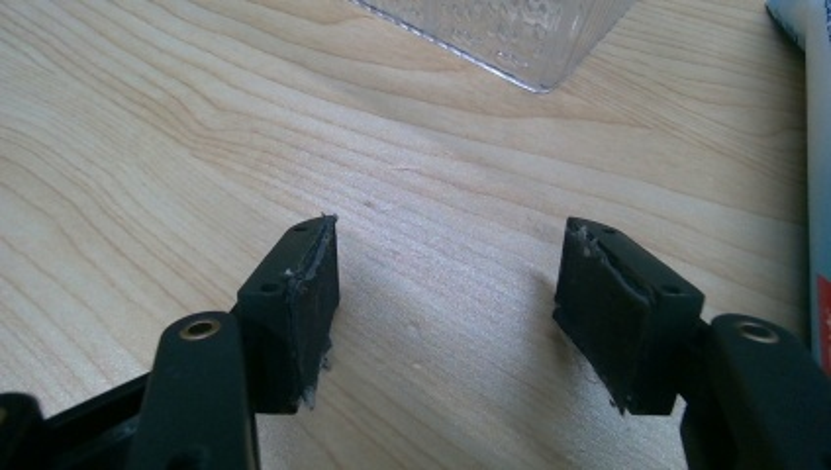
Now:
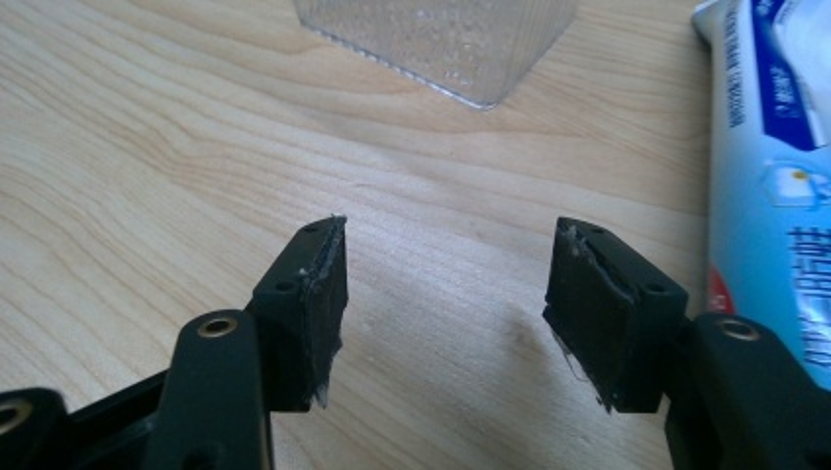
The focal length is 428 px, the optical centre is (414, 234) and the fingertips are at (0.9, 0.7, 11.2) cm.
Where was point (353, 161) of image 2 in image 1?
[396, 143]
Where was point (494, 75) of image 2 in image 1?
[554, 58]
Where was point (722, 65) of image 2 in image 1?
[823, 59]
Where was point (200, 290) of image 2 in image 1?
[223, 278]
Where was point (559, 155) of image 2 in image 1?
[624, 147]
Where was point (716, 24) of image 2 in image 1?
[811, 12]
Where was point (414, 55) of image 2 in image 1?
[464, 32]
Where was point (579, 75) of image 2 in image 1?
[643, 61]
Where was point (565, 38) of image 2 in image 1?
[626, 21]
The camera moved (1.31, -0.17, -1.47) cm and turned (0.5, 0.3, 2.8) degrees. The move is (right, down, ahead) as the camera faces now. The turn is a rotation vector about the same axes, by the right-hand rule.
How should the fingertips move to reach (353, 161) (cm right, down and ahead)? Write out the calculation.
Match in image 1: (396, 143)
Lens distortion: small
Corrected for the turn = (396, 143) rotated by (-0.5, -0.3, -2.8) degrees = (389, 148)
Parallax in x = 389 - 353 = 36 px
Pixels from centre = 389 - 414 = -25 px
Depth = (focal length * move right - pixels from centre * move ahead) / parallax = (428 * 1.31 - (-25) * (-1.47)) / 36 = (560.68 - 36.75) / 36 = 523.93 / 36 = 14.6 cm
Right of the camera = (x - centre x) * depth / focal length = (353 - 414) * 14.6 / 428 = -2.1 cm
Down from the camera = (y - centre y) * depth / focal length = (161 - 234) * 14.6 / 428 = -2.5 cm
From the fingertips = (right, down, depth) - fingertips = (-2.1, -2.5, 14.6) - (0.9, 0.7, 11.2) = (-3.0, -3.2, 3.4) cm
Between the fingers? no
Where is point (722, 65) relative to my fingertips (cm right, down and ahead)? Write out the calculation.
Match in image 1: (823, 59)
Lens distortion: small
Corrected for the turn = (823, 59) rotated by (-0.5, -0.3, -2.8) degrees = (808, 45)
Parallax in x = 808 - 722 = 86 px
Pixels from centre = 808 - 414 = 394 px
Depth = (focal length * move right - pixels from centre * move ahead) / parallax = (428 * 1.31 - 394 * (-1.47)) / 86 = (560.68 - (-579.18)) / 86 = 1139.86 / 86 = 13.3 cm
Right of the camera = (x - centre x) * depth / focal length = (722 - 414) * 13.3 / 428 = 9.6 cm
Down from the camera = (y - centre y) * depth / focal length = (65 - 234) * 13.3 / 428 = -5.3 cm
From the fingertips = (right, down, depth) - fingertips = (9.6, -5.3, 13.3) - (0.9, 0.7, 11.2) = (8.7, -6.0, 2.1) cm
Between the fingers? no
